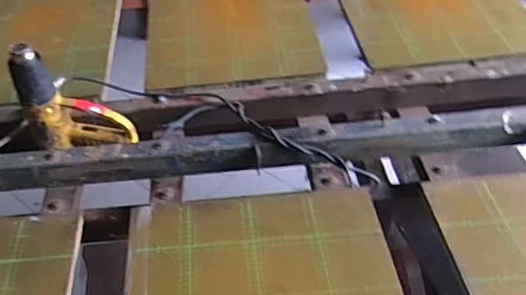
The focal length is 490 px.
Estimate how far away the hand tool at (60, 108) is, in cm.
83.5
